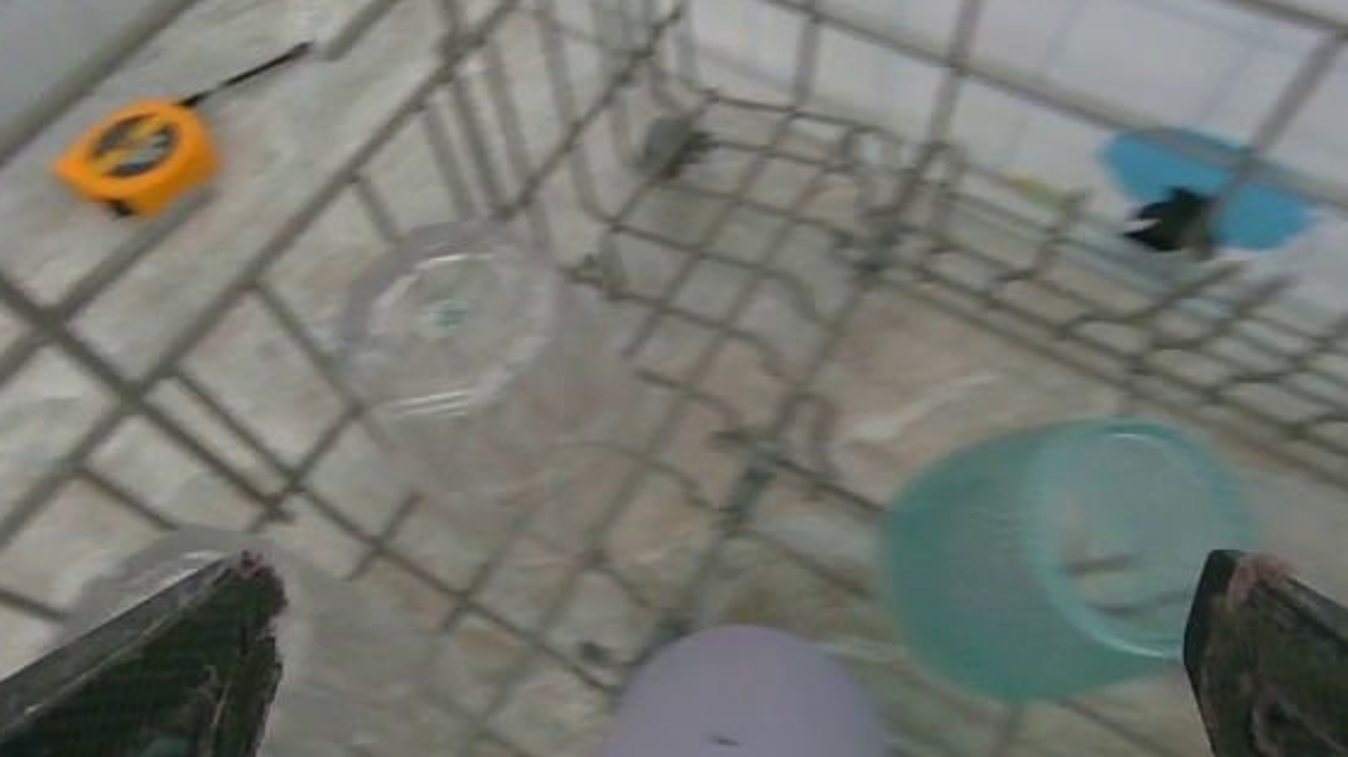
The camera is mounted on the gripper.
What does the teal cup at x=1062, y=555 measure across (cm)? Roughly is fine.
Just about 6 cm.

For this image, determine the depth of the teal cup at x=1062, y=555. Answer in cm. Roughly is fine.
Roughly 21 cm.

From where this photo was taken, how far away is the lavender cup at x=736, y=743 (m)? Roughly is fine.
I'd estimate 0.21 m.

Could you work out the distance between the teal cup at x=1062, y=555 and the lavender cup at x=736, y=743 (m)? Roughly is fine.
Roughly 0.08 m in a straight line.

